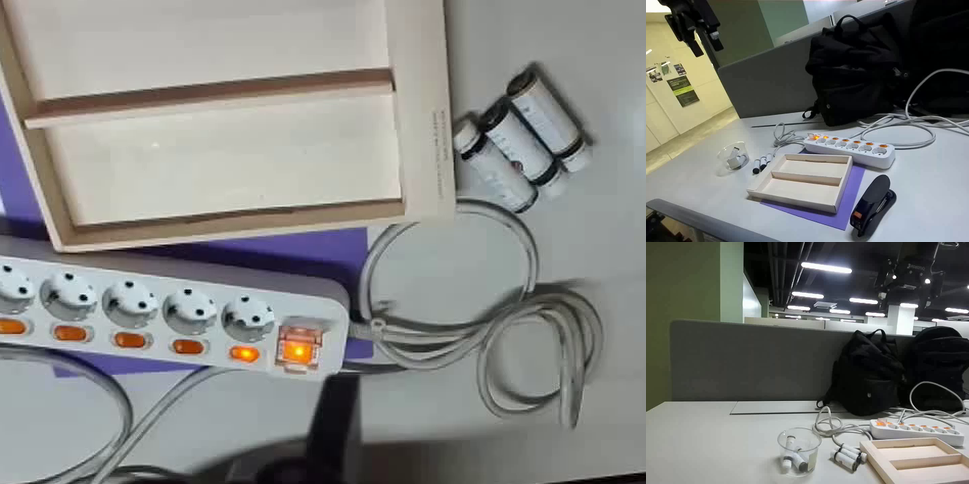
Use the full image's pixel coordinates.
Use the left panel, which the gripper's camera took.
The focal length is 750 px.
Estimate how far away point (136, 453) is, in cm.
65.2
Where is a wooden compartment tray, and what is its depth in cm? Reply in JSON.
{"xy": [421, 82], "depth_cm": 49.7}
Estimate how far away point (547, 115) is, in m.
0.53
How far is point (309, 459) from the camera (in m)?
0.12
